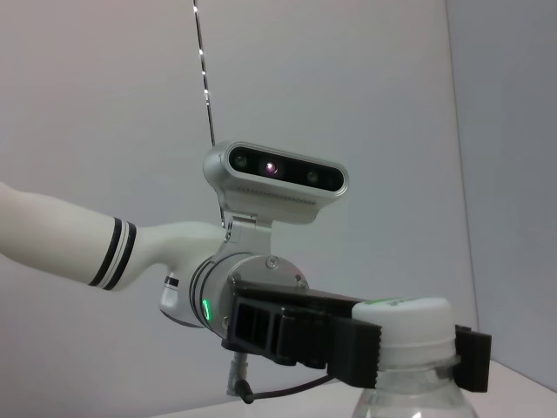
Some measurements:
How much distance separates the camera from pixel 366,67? 78.9 cm
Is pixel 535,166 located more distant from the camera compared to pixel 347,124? no
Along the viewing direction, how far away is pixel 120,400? 73.0 cm
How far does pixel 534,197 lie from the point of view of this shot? 66.1 cm
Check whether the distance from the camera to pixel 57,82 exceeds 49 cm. yes
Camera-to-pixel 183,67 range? 73.5 cm
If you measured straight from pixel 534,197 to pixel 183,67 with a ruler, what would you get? 49.2 cm
